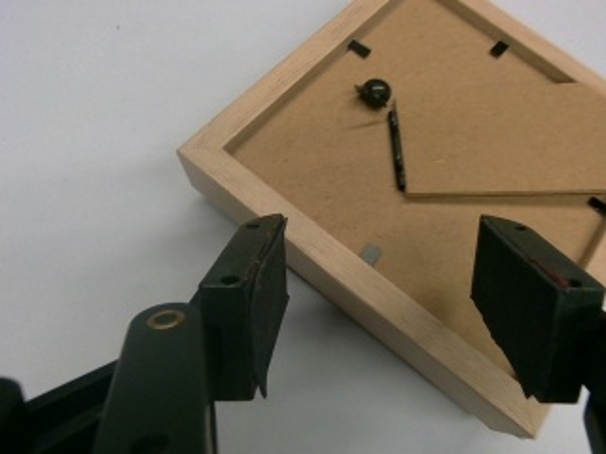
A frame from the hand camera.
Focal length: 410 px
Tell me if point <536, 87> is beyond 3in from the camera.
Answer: yes
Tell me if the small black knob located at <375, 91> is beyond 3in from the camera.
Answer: yes
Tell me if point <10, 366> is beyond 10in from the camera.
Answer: no
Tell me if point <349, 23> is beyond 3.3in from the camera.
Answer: yes
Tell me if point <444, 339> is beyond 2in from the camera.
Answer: yes
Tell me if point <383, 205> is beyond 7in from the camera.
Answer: no
